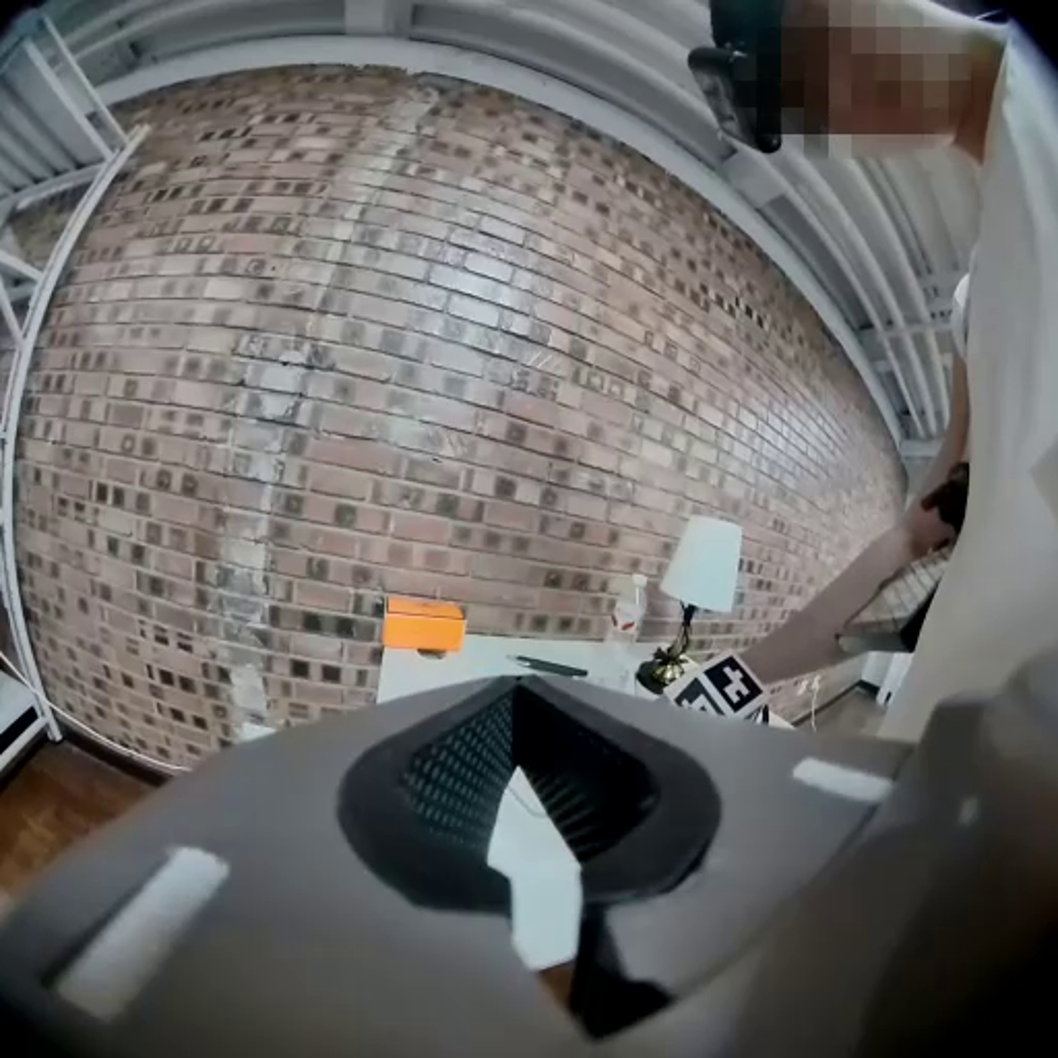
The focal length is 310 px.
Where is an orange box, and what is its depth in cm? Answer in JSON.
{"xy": [424, 623], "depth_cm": 54.8}
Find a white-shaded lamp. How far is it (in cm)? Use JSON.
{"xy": [705, 565], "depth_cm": 60.7}
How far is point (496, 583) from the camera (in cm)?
67.0
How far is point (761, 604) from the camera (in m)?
1.003
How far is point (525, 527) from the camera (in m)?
0.672
